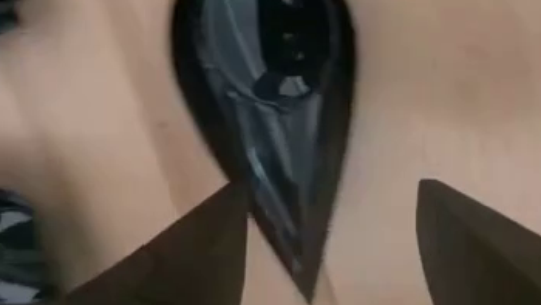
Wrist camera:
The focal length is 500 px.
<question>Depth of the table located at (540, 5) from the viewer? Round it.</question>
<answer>It's roughly 11 cm from the lens.</answer>
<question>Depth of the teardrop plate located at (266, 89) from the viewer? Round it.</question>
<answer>It's roughly 13 cm from the lens.</answer>
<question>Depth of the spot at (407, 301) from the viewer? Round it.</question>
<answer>It's roughly 16 cm from the lens.</answer>
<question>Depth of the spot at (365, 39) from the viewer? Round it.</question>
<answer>It's roughly 13 cm from the lens.</answer>
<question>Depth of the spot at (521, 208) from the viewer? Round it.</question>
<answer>It's roughly 13 cm from the lens.</answer>
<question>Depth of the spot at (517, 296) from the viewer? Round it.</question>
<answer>It's roughly 7 cm from the lens.</answer>
